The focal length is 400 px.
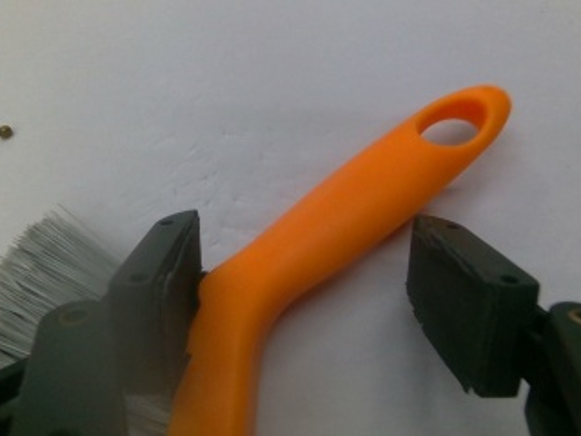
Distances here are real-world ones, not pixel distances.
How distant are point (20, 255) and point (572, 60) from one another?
21.2 centimetres

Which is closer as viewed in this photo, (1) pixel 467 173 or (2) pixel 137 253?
(2) pixel 137 253

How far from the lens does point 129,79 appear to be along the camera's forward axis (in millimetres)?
160

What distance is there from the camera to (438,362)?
0.104m

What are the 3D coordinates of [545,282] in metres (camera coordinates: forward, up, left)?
(0.114, -0.018, -0.072)

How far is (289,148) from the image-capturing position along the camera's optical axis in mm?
139

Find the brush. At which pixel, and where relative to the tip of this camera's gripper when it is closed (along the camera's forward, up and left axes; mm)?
[360,206], offset (-18, 9, -13)

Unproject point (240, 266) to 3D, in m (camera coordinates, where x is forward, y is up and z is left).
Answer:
(0.089, -0.011, 0.011)

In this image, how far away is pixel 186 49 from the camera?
6.62 inches

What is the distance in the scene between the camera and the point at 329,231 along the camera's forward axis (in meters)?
0.091

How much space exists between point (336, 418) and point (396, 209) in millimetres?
54

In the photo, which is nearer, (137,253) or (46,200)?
(137,253)

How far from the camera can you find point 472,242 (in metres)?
0.081

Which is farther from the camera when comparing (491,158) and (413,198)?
(491,158)

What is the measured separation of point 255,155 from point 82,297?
0.231 feet

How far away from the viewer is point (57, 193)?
5.19 inches

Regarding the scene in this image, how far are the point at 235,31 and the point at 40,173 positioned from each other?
0.100 m

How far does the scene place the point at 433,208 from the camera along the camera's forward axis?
0.414 ft
